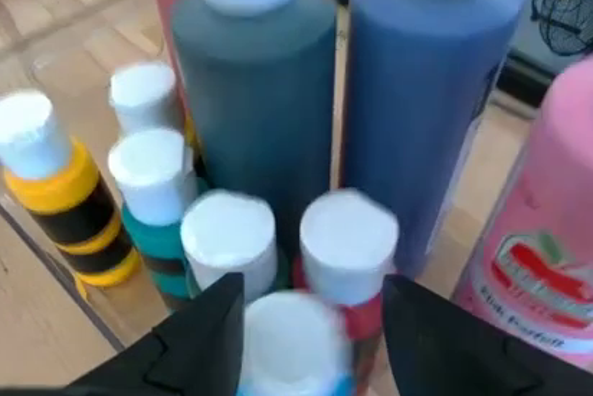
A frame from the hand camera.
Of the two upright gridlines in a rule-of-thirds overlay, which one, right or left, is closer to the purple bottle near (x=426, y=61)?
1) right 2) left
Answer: 1
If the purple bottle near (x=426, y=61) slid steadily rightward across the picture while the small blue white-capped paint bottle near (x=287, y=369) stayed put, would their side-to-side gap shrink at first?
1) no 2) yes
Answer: 1
